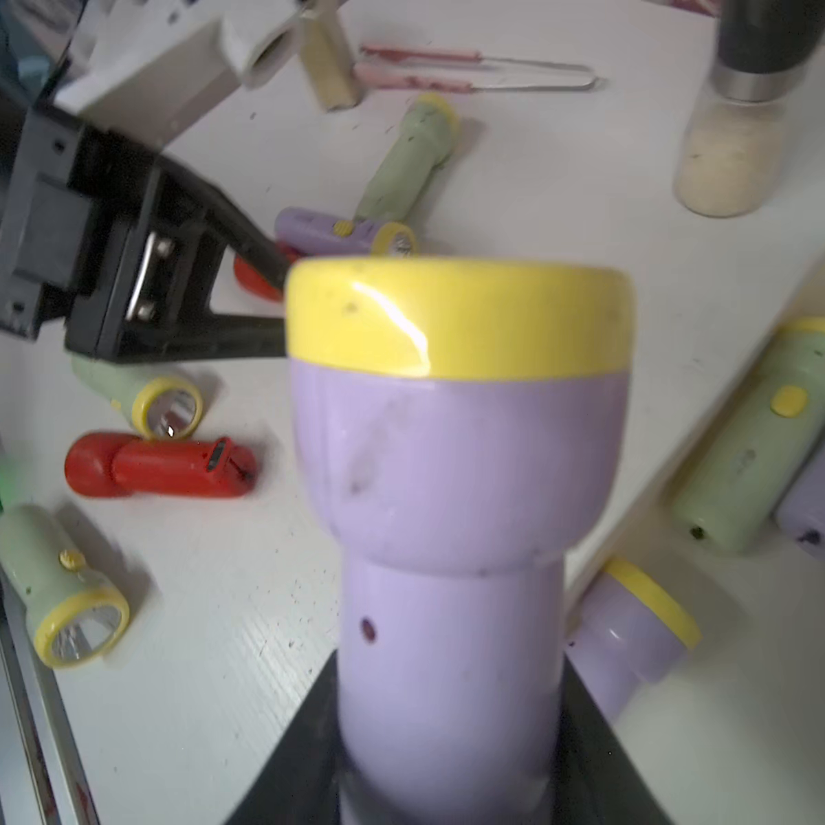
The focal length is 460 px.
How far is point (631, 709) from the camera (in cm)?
22.0
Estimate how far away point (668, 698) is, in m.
0.218
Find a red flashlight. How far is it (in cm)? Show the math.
Location: (118, 465)
Opposite edges: (64, 464), (257, 464)
Size in the image = 257 - 64 = 193 px
True size ~ 12.6 cm
Depth = focal length * true size / size in the image = 460 * 12.6 / 193 = 30.0 cm
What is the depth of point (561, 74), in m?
0.408
